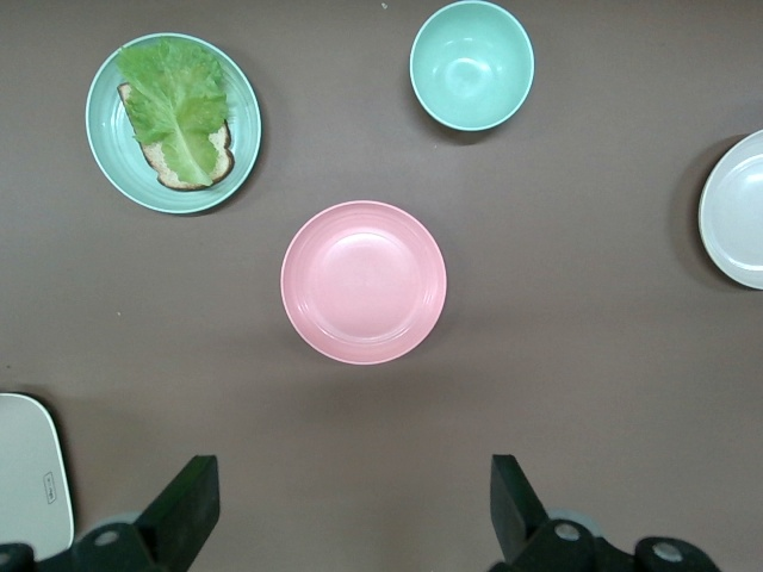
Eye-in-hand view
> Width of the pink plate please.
19.9 centimetres
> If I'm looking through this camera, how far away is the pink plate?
57.6 centimetres
